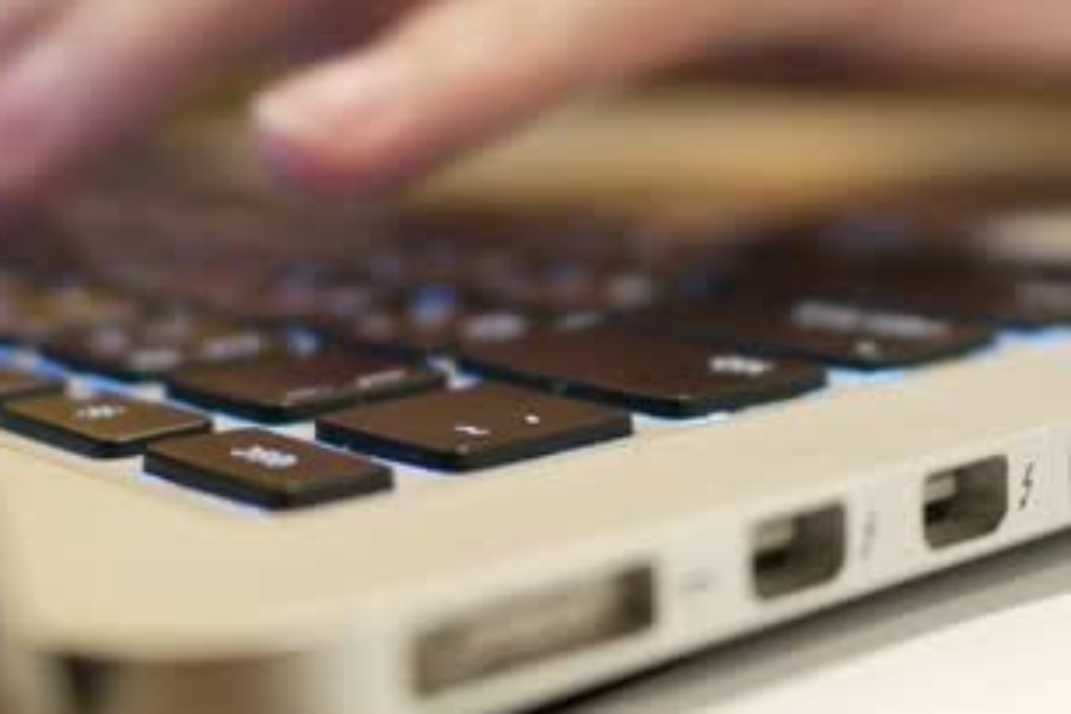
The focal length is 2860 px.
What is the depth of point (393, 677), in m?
0.159
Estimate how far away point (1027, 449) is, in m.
0.187
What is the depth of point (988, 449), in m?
0.184
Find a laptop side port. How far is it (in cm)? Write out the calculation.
Pixel: (533, 628)
Edge pixels: (411, 666), (652, 593)
Size in the image = √((652 - 411)² + (666 - 593)²) = 252 px
Actual size ≈ 1.4 cm
Depth = focal length × actual size / size in the image = 2860 × 1.4 / 252 = 15.9 cm
